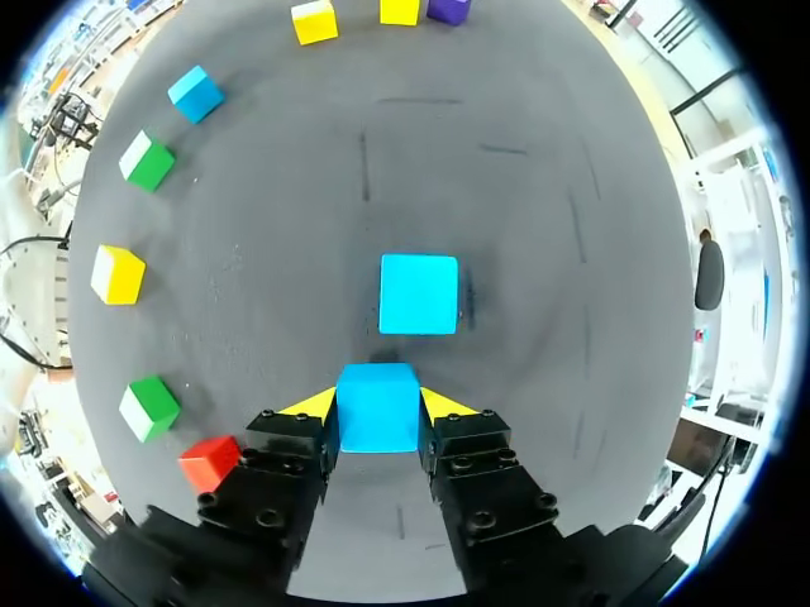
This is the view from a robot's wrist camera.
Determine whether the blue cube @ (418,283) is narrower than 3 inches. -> yes
